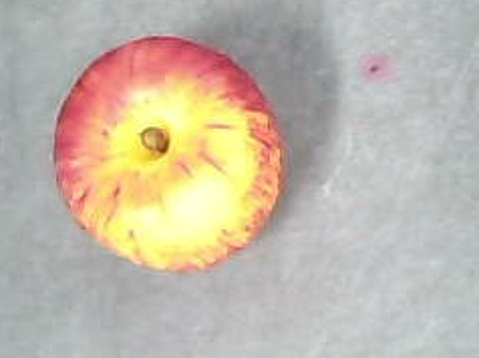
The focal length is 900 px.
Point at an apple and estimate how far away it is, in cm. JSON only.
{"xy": [170, 151], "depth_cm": 27.6}
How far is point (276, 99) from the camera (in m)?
0.329
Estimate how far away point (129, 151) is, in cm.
28.0
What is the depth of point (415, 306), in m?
0.304
